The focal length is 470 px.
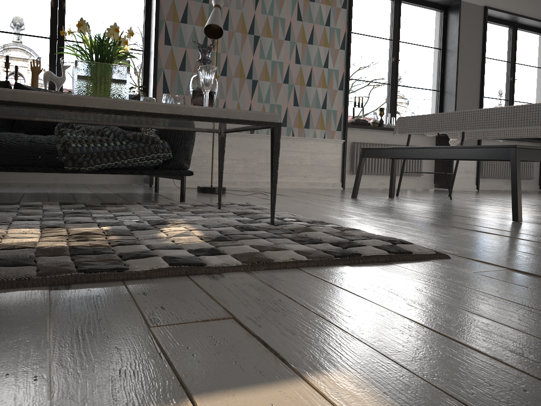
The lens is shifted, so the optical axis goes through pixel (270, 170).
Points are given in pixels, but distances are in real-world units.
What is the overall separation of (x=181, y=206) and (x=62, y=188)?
1.79 m

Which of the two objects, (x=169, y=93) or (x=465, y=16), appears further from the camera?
(x=465, y=16)

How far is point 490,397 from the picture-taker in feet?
2.00

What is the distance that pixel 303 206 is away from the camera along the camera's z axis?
3221 mm

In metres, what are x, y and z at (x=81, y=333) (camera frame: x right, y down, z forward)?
(-0.31, 0.27, 0.77)

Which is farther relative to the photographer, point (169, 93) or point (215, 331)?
point (169, 93)

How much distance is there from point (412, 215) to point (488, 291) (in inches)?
70.7

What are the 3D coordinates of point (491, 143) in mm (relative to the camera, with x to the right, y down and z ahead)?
(3399, -424, 7204)

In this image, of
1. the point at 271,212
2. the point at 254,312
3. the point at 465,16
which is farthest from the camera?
the point at 465,16

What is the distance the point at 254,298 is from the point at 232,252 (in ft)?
1.29

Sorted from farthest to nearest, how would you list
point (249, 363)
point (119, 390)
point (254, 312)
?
point (254, 312) → point (249, 363) → point (119, 390)

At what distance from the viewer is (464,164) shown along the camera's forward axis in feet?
21.6

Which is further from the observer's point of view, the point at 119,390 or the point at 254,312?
the point at 254,312

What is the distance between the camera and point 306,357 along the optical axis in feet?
2.33

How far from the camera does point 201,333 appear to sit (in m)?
0.80

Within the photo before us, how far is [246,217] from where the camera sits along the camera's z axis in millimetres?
2316

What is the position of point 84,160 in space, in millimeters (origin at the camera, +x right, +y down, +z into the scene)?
(-1110, -60, 2786)

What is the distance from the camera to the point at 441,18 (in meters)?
6.60

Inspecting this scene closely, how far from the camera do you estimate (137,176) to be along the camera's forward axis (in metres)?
4.93

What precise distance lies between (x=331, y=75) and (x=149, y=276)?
4785 mm

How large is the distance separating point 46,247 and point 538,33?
27.0ft

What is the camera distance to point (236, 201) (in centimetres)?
335

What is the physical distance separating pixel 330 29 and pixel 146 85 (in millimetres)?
2272
